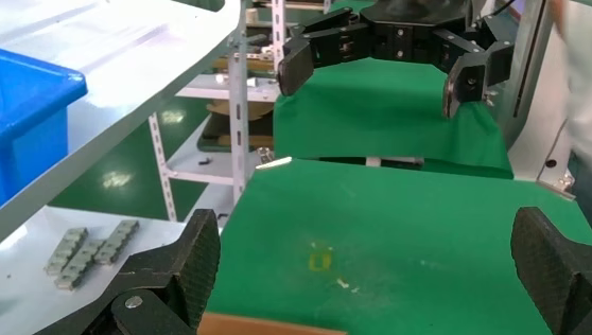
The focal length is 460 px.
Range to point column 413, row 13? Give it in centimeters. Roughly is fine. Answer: Looks like 32 centimeters.
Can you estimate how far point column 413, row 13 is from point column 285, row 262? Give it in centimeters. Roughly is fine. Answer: 44 centimeters or so.
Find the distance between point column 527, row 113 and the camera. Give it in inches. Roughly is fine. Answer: Its depth is about 71 inches.
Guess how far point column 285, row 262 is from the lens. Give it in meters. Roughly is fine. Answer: I'd estimate 0.67 meters.
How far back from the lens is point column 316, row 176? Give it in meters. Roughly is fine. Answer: Its depth is about 0.89 meters.
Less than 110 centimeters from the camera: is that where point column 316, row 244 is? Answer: Yep
